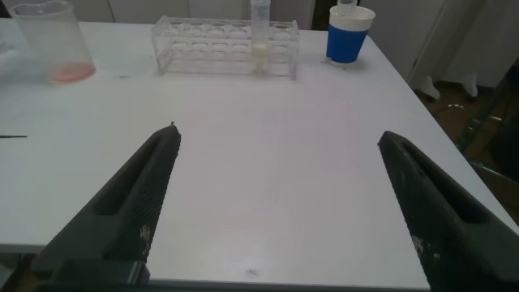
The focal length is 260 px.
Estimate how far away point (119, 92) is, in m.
0.41
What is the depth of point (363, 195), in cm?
27.7
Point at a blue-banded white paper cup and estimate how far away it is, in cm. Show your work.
Location: (350, 25)
Edge pixels: (329, 34), (365, 37)
Apparent span = sqrt((365 - 329)^2 + (37 - 34)^2) = 36 px
Actual span: about 6.3 cm
Depth = focal length * actual span / apparent span = 260 * 6.3 / 36 = 45.5 cm
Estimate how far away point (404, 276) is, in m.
0.22
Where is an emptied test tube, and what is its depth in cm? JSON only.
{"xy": [262, 57], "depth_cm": 44.0}
